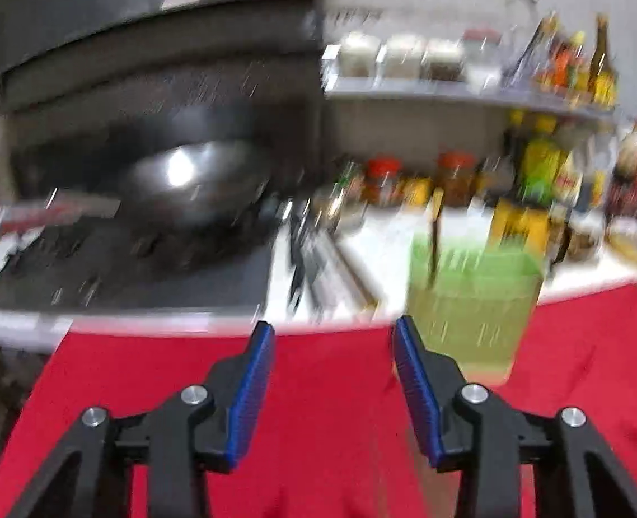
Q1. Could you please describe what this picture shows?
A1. A robot gripper faces a blurry kitchen counter with a red cloth in front, a green container, a metal pan on a dark stove, and jars and bottles on and below a shelf.

Q2. Between the wok at (199, 182) and the red cloth at (322, 429), which is at greater depth?
A2. The wok lies farther out.

Q3. How much greater is the camera distance to the surface at (473, 220) than to the surface at (413, 258), in mm?
A3. The surface at (473, 220) is 389 millimetres farther back.

Q4. The green translucent utensil holder at (467, 306) closer than 400 millimetres to the lens?
A4. yep

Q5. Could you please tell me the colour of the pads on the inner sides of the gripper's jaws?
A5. Blue

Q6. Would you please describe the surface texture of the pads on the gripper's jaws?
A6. Finely ridged

